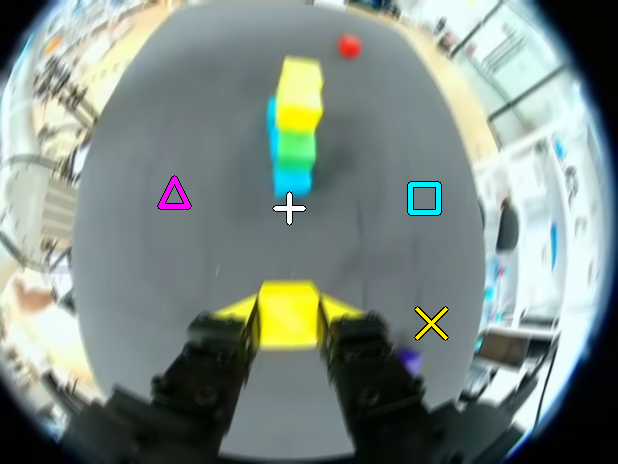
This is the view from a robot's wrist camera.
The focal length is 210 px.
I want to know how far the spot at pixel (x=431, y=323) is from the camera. roughly 21.7 centimetres
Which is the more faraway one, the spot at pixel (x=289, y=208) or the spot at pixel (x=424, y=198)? the spot at pixel (x=424, y=198)
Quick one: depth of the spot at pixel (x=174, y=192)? roughly 18.5 centimetres
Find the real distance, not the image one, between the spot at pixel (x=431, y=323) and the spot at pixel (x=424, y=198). roughly 17.7 centimetres
